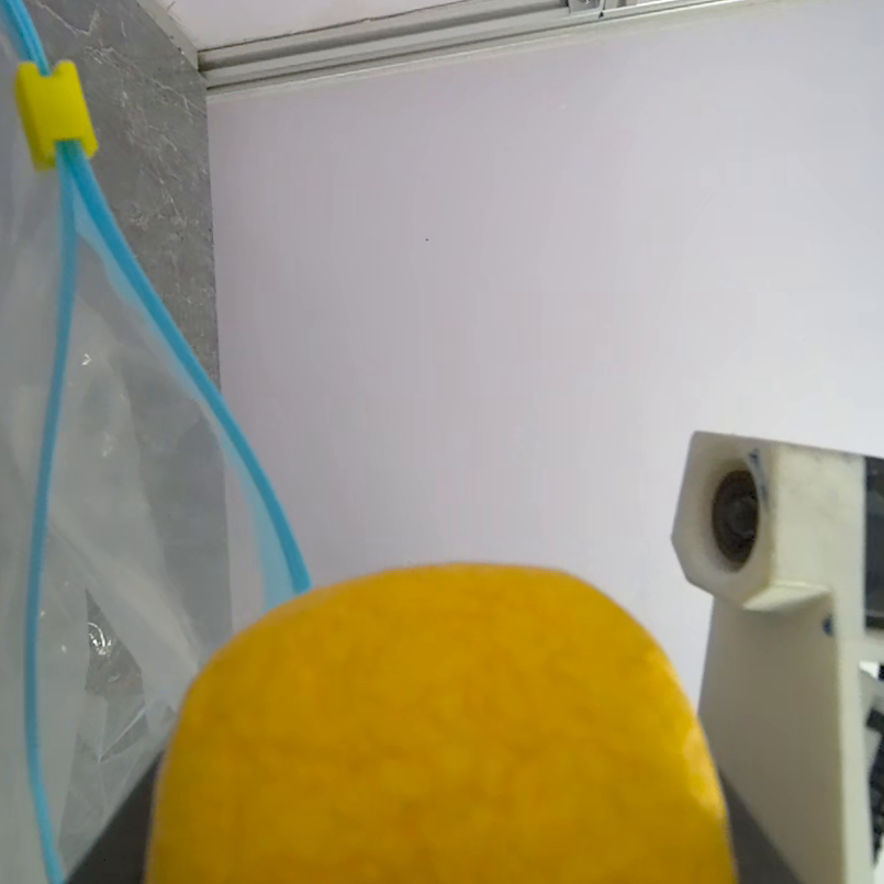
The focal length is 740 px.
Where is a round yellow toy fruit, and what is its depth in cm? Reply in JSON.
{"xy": [440, 827], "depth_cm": 6.1}
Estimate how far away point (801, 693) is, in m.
0.141
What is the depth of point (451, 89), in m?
0.711
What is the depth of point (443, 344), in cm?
68.7
